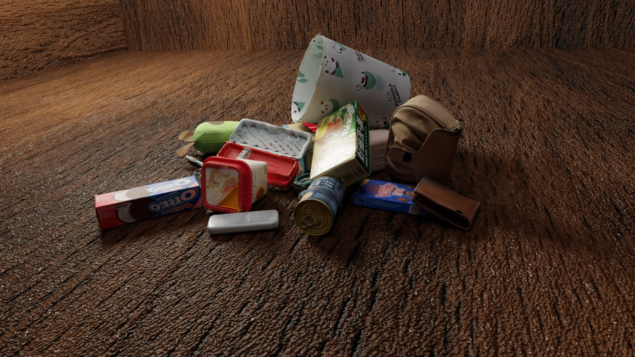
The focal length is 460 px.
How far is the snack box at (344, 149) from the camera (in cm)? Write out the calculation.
Edge pixels: (345, 105), (345, 187)
Physical span ≈ 18.2 cm
Span in the image = 187 - 105 = 82 px
Distance = focal length * physical span / span in the image = 460 * 18.2 / 82 = 102.1 cm
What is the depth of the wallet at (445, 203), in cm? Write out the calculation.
Edge pixels: (414, 189), (474, 217)
Physical span ≈ 12.8 cm
Span in the image = sqrt((474 - 414)^2 + (217 - 189)^2) = 66 px
Distance = focal length * physical span / span in the image = 460 * 12.8 / 66 = 89.2 cm
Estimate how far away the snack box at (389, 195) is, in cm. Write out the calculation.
Edge pixels: (351, 199), (427, 211)
Physical span ≈ 15.9 cm
Span in the image = sqrt((427 - 351)^2 + (211 - 199)^2) = 77 px
Distance = focal length * physical span / span in the image = 460 * 15.9 / 77 = 95.0 cm
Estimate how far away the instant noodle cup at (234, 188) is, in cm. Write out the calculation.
Edge pixels: (200, 184), (267, 184)
Physical span ≈ 14.1 cm
Span in the image = 267 - 200 = 67 px
Distance = focal length * physical span / span in the image = 460 * 14.1 / 67 = 96.8 cm
